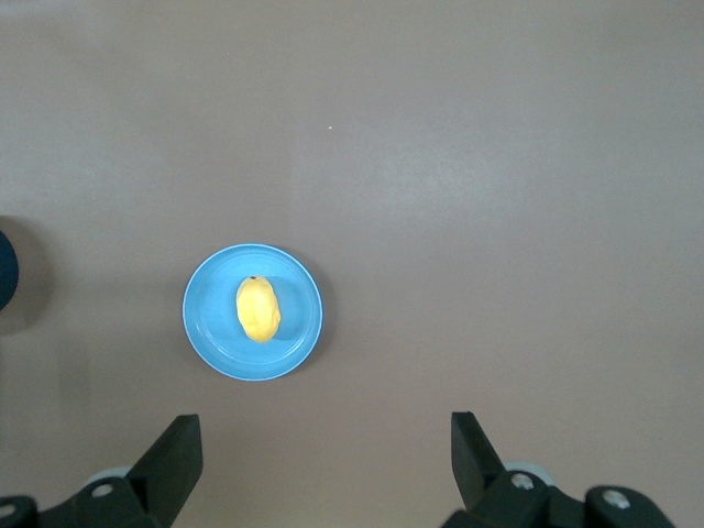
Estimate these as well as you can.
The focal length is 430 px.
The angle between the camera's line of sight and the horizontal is 84°.
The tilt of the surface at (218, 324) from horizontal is 4°.
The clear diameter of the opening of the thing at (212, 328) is 18.5 cm.
